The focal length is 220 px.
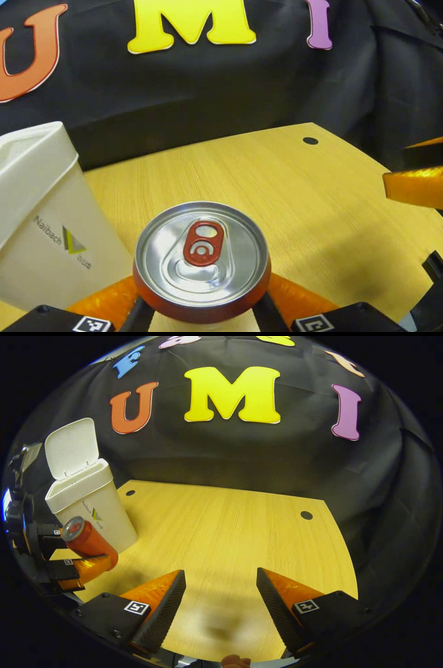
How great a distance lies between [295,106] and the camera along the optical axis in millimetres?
685

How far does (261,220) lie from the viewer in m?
0.388

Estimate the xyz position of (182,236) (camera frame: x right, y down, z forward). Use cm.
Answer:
(-1.8, 3.7, 9.0)

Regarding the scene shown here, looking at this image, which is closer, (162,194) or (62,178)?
(62,178)

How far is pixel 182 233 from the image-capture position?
9.1 cm

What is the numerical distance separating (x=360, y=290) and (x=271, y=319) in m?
0.300

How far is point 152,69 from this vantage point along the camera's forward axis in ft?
1.499

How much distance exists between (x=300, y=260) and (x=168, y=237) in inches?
11.79

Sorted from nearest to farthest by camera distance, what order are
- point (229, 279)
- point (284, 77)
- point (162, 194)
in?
1. point (229, 279)
2. point (162, 194)
3. point (284, 77)

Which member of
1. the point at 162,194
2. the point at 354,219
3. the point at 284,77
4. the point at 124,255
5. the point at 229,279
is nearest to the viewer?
the point at 229,279

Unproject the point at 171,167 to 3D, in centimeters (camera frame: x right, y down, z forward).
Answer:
(-13.6, 0.3, 56.4)

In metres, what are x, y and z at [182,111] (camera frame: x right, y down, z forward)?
(-0.104, -0.170, 0.553)

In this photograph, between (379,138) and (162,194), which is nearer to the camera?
(162,194)

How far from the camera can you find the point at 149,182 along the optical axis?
0.509m

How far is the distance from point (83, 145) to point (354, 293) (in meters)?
0.704

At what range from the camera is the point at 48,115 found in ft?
1.275

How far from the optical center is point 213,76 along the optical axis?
20.75 inches

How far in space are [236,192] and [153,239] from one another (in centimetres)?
38.2

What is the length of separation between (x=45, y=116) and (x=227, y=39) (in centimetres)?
52.8

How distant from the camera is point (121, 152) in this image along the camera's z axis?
0.549m

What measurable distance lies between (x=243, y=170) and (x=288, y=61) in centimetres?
42.7

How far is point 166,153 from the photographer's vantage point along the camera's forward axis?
63.0cm

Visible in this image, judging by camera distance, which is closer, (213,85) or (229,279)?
(229,279)
